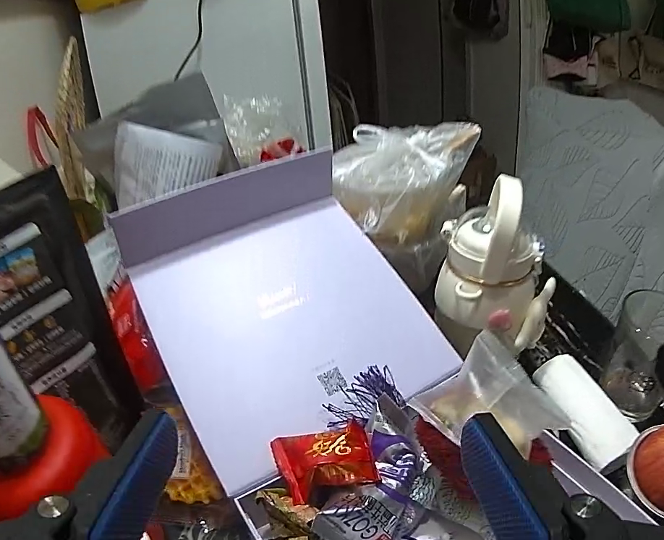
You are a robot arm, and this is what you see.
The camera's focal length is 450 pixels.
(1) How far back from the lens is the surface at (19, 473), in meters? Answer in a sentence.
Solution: The surface at (19, 473) appears at a camera distance of 0.180 meters.
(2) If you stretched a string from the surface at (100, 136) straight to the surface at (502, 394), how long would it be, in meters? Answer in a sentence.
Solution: A straight line from the surface at (100, 136) to the surface at (502, 394) would be 0.519 meters long.
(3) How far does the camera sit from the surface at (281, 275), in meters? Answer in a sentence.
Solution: The depth of the surface at (281, 275) is 0.388 meters.
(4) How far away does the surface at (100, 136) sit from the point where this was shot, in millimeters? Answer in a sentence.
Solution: The surface at (100, 136) is at a depth of 485 millimeters.
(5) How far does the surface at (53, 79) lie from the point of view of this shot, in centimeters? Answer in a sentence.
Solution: The surface at (53, 79) has a depth from the camera of 74.0 centimeters.
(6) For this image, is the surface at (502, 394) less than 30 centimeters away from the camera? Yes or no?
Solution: Yes
